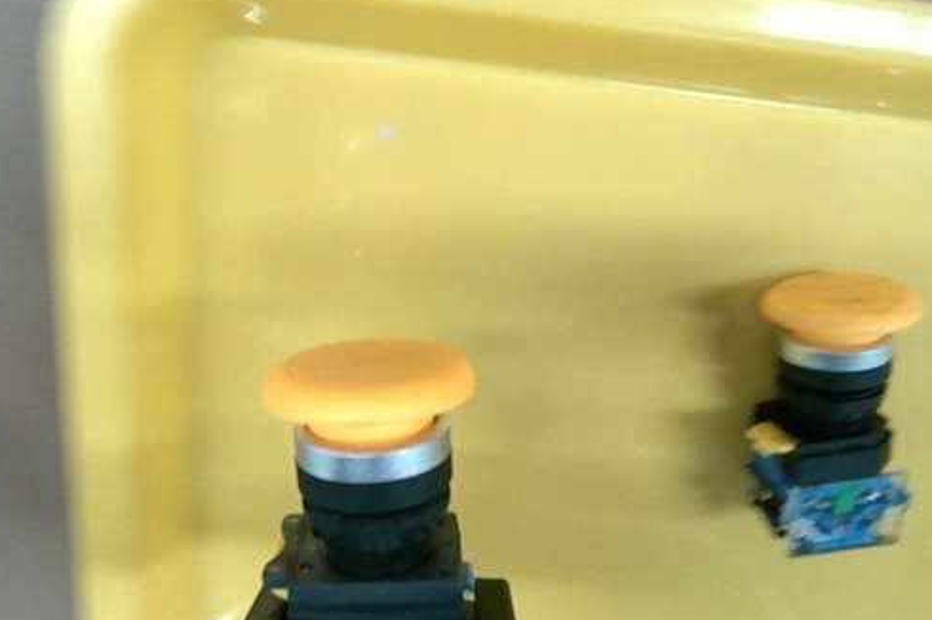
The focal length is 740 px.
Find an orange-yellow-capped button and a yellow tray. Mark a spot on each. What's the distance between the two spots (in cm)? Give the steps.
Orange-yellow-capped button: pixel (366, 394), depth ≈ 14.2 cm
Yellow tray: pixel (546, 162), depth ≈ 20.7 cm
Offset in the image plane ≈ 7.6 cm
Depth offset = 20.7 - 14.2 = 6.5 cm
Distance = √(offset in the image plane² + depth offset²) = √(7.6² + 6.5²) = 10.0 cm
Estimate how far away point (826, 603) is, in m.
0.263
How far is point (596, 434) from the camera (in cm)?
23.6
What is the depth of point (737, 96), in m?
0.203
